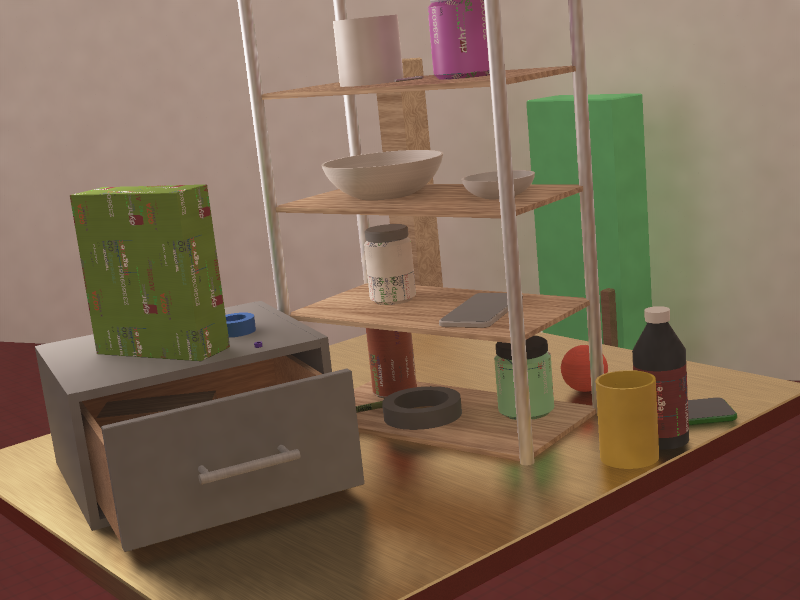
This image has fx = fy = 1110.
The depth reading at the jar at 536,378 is 146 cm.
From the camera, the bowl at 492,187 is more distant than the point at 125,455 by 18 cm.
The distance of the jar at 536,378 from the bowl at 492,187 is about 27 cm.
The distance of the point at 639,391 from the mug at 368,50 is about 55 cm.
